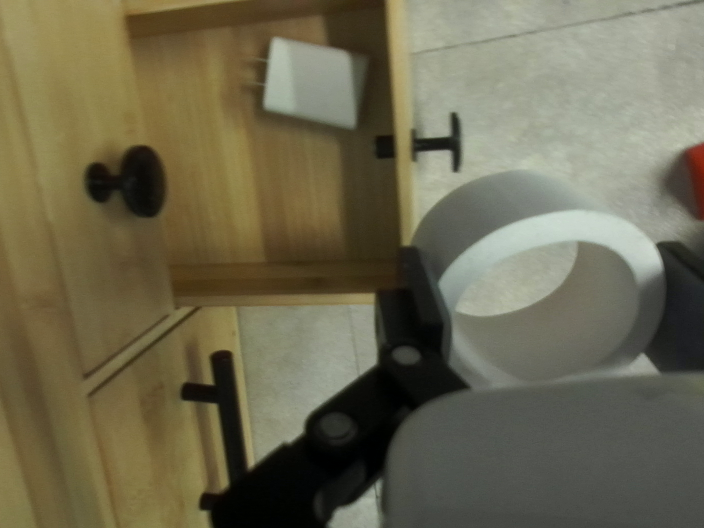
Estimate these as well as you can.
The z-distance from the camera to the white plug adapter at 316,84 is 11.0 in.
The camera is separated from the open drawer at 272,195 by 12.7 in.
The depth at pixel 172,486 is 11.2 in.
The nearer to the camera, of pixel 394,485 and pixel 383,238, is pixel 394,485.
The real-world distance between pixel 383,238 and the white plug adapter at 316,84 is approximately 3.8 in.
From the lens, pixel 189,465 is about 11.9 in away.
